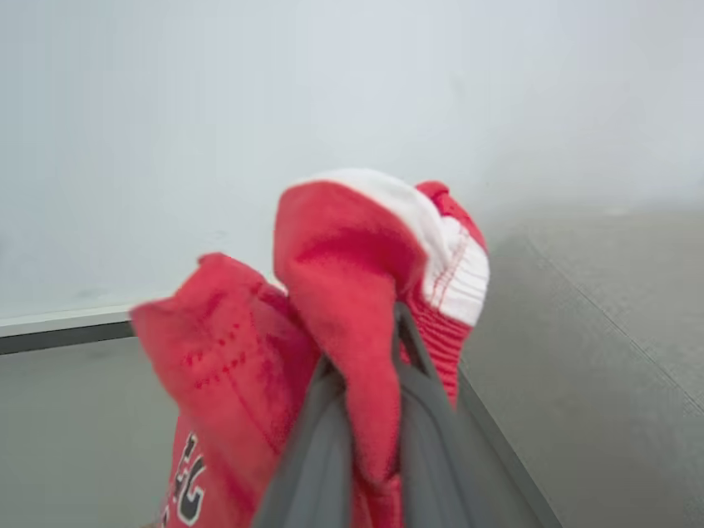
Query: distance camera point column 12, row 185
Use millimeters.
Result: 489 millimeters.
Query: Depth estimate for point column 396, row 392, please. Use millimeters.
Result: Depth: 74 millimeters.
Query: Report the depth difference of point column 95, row 178 with respect to point column 330, row 317. Use millimeters.
Result: Roughly 443 millimeters.
Query: What is the distance between point column 330, row 317 and point column 396, row 392, measured point to point? Use millimeters.
Result: approx 19 millimeters
Query: Which one's further back, point column 146, row 51 or point column 516, row 96?
Result: I think point column 516, row 96.
Query: What's the distance between point column 516, row 96 and point column 95, row 178? Use millimeters.
Result: My estimate is 636 millimeters.
Query: Can you tell how far point column 475, row 127 is from the camera? Use millimeters.
Result: Estimated at 676 millimeters.
Query: Report the point-to-point distance between point column 146, row 51 and point column 475, row 127. Use millimeters.
Result: About 485 millimeters.
